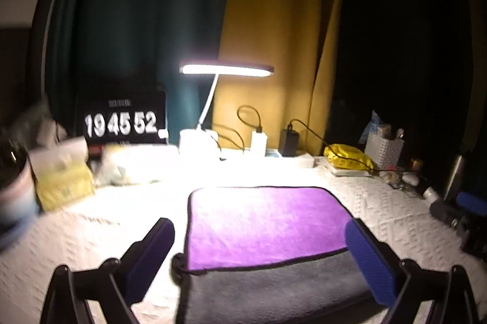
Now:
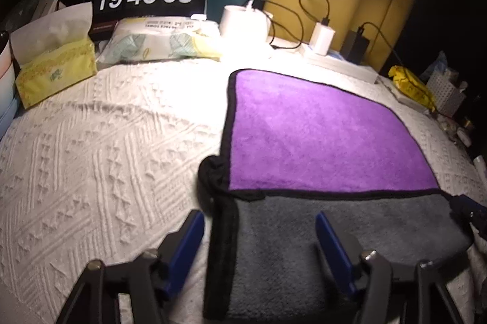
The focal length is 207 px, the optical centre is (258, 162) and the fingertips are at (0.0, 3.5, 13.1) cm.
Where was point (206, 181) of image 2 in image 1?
[175, 266]
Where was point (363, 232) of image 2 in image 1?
[275, 287]
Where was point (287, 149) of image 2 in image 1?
[224, 243]
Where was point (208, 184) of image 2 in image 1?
[176, 267]
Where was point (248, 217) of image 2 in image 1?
[197, 283]
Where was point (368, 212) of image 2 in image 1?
[281, 274]
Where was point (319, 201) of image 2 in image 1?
[243, 272]
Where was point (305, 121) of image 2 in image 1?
[239, 221]
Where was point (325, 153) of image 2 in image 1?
[252, 241]
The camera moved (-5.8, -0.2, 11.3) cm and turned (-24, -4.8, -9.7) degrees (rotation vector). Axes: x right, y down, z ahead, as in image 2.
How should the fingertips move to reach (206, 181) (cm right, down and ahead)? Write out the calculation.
Match in image 1: (175, 266)
Lens distortion: too large to triangulate
Depth by eye ≈ 13.8 cm
Right of the camera = (x - centre x) · depth / focal length = (206 - 258) · 13.8 / 207 = -3.5 cm
Down from the camera = (y - centre y) · depth / focal length = (181 - 162) · 13.8 / 207 = 1.3 cm
From the fingertips = (right, down, depth) - fingertips = (-3.5, 1.3, 13.8) - (0.0, 3.5, 13.1) = (-3.5, -2.2, 0.7) cm
Between the fingers? no
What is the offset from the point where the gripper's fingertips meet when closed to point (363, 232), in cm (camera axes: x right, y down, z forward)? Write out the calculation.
Match in image 1: (275, 287)
Lens distortion: too large to triangulate
Depth by eye ≈ 13.7 cm
Right of the camera ≈ 8.1 cm
Down from the camera ≈ 5.4 cm
From the fingertips = (right, down, depth) - fingertips = (8.1, 5.4, 13.7) - (0.0, 3.5, 13.1) = (8.1, 1.9, 0.6) cm
Between the fingers? no
